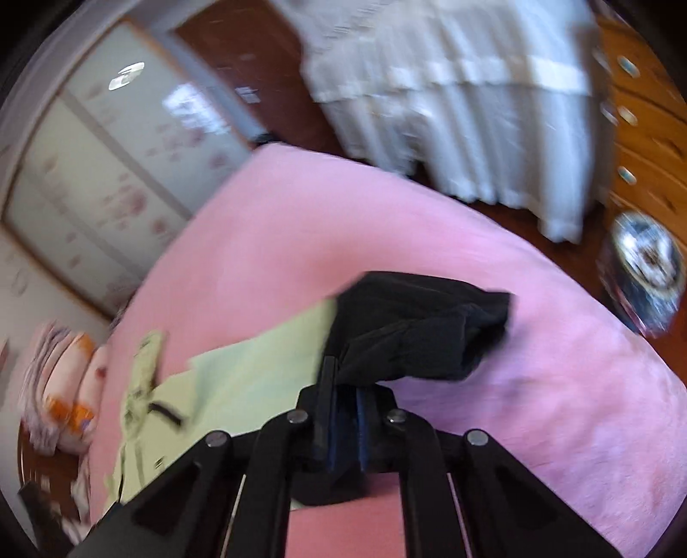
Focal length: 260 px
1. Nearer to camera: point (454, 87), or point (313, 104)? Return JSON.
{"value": "point (454, 87)"}
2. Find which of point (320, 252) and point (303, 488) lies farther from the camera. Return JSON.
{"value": "point (320, 252)"}
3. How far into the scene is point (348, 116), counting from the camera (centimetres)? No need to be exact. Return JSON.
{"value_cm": 125}
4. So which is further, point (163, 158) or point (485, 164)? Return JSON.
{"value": "point (163, 158)"}
